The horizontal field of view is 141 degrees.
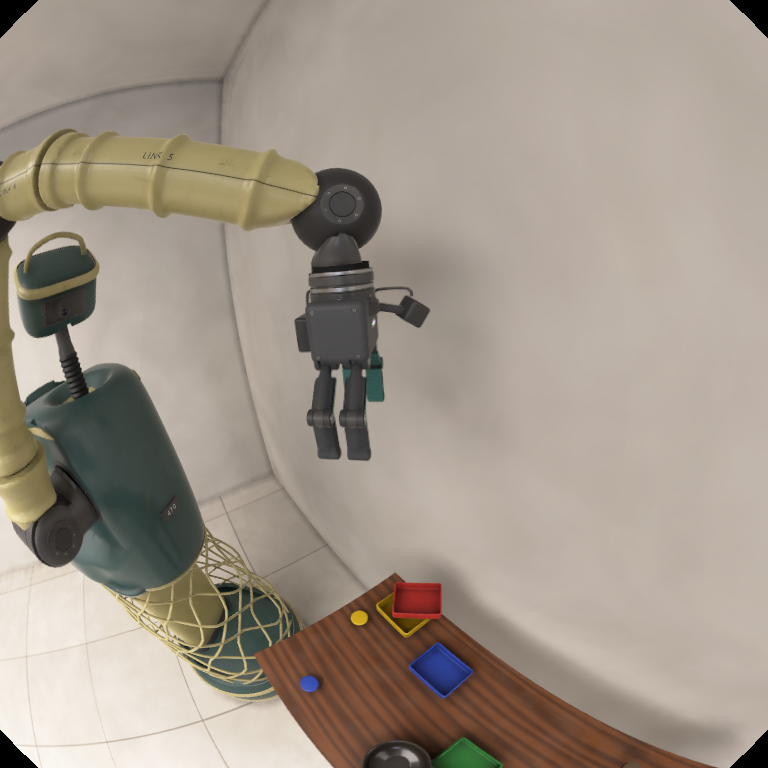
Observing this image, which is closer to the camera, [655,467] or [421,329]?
[655,467]

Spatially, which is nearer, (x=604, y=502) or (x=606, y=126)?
(x=606, y=126)

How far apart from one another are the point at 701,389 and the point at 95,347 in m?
2.113

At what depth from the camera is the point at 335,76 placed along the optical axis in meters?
0.443

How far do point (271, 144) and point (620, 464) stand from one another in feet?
3.876

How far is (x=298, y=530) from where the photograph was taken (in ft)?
5.474

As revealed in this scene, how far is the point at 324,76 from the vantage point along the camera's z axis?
1.528 ft

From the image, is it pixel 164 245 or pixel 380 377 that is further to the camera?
pixel 164 245

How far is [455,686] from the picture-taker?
0.369 metres

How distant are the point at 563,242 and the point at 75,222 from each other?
198.4cm

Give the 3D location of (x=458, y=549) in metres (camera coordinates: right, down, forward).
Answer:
(0.168, 0.374, 0.622)

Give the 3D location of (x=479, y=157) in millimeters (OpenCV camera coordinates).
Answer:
(126, -299, 321)

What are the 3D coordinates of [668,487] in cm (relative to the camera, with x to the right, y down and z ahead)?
(34.1, 12.4, 24.7)

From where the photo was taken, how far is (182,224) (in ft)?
4.195

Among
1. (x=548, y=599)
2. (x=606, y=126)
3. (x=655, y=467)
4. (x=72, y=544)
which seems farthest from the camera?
(x=548, y=599)

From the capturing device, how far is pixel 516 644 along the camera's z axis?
1.775ft

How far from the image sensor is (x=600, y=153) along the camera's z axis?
0.680 feet

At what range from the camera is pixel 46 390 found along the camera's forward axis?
0.459 m

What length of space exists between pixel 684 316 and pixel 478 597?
722mm

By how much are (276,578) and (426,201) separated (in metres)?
1.723

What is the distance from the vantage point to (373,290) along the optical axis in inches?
11.24

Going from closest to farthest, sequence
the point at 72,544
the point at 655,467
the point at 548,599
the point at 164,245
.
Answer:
1. the point at 655,467
2. the point at 72,544
3. the point at 548,599
4. the point at 164,245

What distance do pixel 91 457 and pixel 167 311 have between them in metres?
1.346
